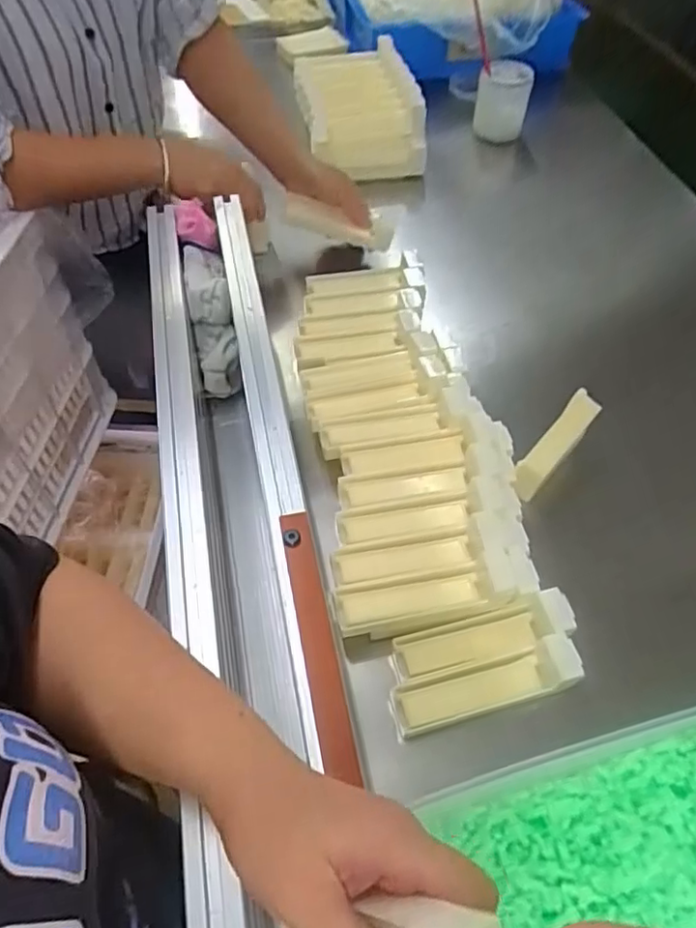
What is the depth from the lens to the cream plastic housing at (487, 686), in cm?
47.0
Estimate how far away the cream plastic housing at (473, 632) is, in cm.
48.8
